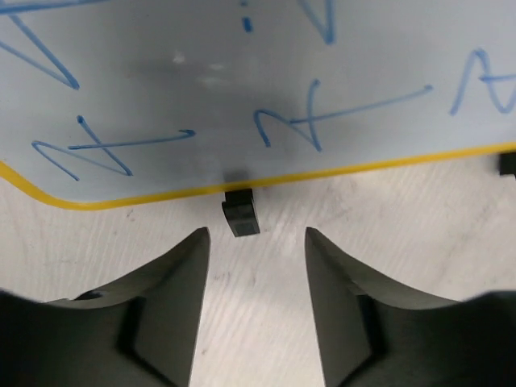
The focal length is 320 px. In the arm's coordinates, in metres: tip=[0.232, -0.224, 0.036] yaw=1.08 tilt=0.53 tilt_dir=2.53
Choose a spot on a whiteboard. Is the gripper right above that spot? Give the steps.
Whiteboard: pixel (137, 101)
Going straight down, the gripper lands at: (255, 229)
Offset right in the image ≈ -0.038 m
Offset up in the image ≈ 0.063 m
Image right, in the arm's axes = (cos(yaw), sin(yaw)) = (cos(1.08), sin(1.08)) = (0.471, 0.882)
Image up, in the arm's axes = (-sin(yaw), cos(yaw)) = (-0.882, 0.471)
Move = offset right × image right + offset up × image up = -0.038 × (0.471, 0.882) + 0.063 × (-0.882, 0.471) = (-0.073, -0.004) m
Goal = tip + move = (0.232, -0.224) + (-0.073, -0.004) = (0.159, -0.228) m
Length of the move = √((-0.073)² + (-0.004)²) = 0.073 m
Lined up (within 0.02 m)? 0.073 ≥ 0.02, so no
